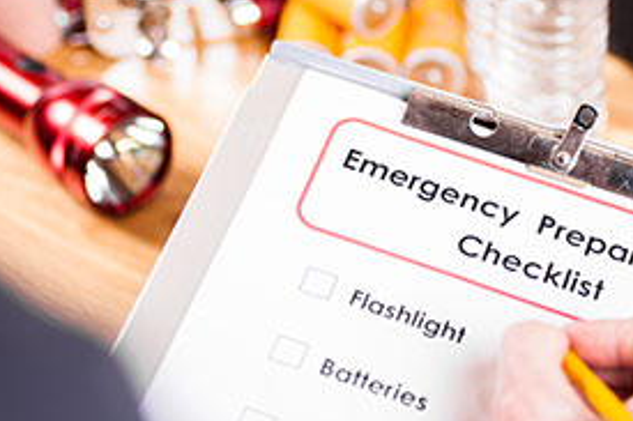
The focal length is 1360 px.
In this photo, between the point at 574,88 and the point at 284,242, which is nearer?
the point at 284,242

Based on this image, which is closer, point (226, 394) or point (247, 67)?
point (226, 394)

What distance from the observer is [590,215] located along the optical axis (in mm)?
683

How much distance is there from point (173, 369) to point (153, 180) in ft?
0.90

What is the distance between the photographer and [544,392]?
0.61 metres

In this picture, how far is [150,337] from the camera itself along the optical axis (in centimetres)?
68

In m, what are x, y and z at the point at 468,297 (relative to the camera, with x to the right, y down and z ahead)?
(0.07, 0.04, 0.67)

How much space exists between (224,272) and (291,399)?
0.08 meters

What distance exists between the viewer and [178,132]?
1007 mm

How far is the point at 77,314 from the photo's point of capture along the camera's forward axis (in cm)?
88

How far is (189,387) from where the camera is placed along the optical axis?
67 centimetres

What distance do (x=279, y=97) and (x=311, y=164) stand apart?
0.16 ft

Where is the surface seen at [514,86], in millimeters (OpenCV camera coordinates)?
(143, -90, 980)

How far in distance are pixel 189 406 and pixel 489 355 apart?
146 mm

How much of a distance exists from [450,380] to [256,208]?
0.14 m

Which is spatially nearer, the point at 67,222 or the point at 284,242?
the point at 284,242

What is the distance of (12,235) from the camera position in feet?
3.07

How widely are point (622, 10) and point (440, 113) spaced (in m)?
0.37

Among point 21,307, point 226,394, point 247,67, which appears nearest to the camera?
point 21,307

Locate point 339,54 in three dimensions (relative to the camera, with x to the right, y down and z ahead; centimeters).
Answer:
(2, -12, 102)

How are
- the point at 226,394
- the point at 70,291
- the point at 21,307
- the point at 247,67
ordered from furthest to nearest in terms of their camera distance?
the point at 247,67, the point at 70,291, the point at 226,394, the point at 21,307

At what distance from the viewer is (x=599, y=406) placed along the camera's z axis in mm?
601

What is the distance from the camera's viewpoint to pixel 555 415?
601mm
